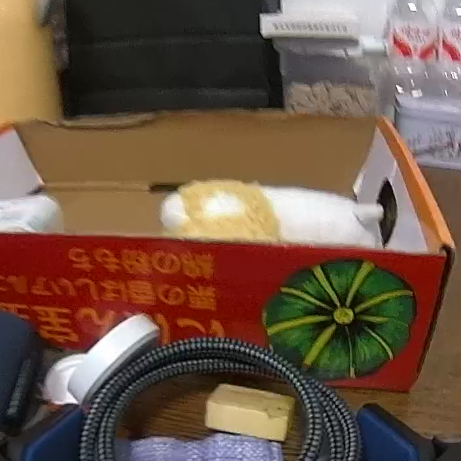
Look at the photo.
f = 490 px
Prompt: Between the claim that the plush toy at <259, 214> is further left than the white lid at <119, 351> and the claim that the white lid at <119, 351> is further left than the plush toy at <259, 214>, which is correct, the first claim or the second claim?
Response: the second claim

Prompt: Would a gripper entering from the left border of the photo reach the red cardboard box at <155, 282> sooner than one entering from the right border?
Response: yes

